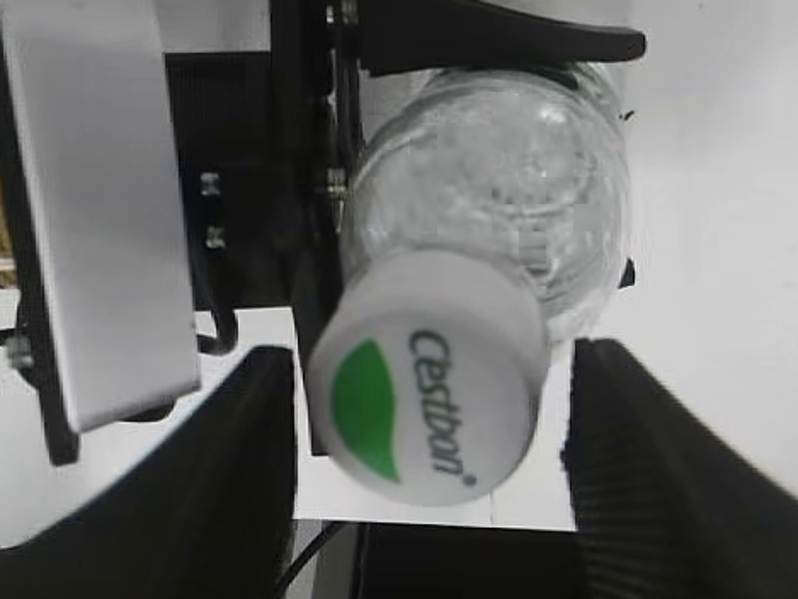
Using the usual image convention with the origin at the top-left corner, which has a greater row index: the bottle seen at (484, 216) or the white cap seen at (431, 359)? the white cap
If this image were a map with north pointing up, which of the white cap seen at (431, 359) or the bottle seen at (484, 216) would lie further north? the bottle
